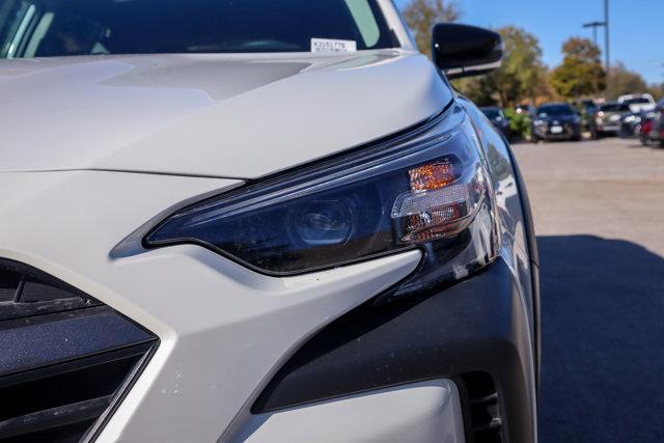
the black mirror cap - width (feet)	0.7
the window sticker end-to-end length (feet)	0.4
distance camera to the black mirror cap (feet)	10.5
